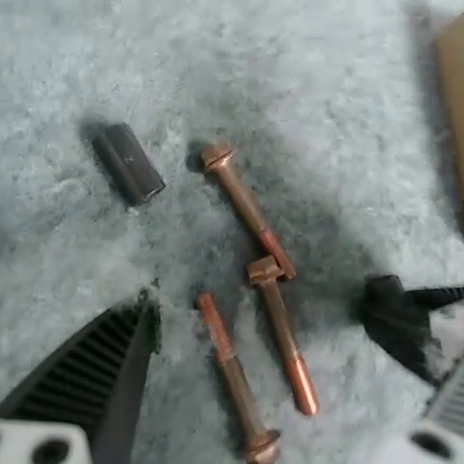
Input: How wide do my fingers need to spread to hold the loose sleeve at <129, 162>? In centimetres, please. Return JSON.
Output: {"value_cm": 1.7}
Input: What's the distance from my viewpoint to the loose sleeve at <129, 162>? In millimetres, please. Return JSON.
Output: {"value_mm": 183}
